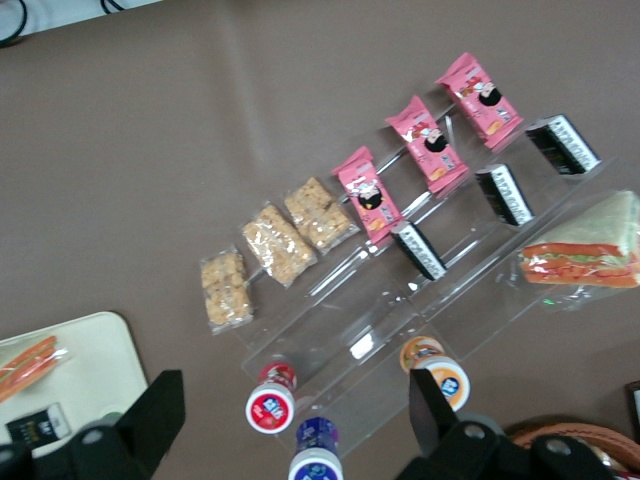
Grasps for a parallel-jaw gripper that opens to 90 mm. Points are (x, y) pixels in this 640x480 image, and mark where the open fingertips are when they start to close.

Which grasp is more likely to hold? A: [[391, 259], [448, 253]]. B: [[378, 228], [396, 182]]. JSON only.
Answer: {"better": "A", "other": "misses"}

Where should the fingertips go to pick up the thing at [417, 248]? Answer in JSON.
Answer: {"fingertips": [[399, 261], [432, 237]]}

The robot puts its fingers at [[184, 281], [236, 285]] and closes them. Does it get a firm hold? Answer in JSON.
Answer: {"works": false, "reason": "finger_hits_object"}

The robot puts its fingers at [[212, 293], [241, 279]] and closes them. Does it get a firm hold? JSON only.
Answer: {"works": false, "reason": "too_narrow"}

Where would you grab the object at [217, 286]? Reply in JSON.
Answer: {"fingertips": [[201, 297], [254, 280]]}

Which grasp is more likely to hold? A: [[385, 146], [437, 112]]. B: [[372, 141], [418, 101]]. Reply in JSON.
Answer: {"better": "A", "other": "off_balance"}

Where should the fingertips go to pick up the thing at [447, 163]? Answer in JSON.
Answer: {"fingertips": [[402, 171], [443, 126]]}

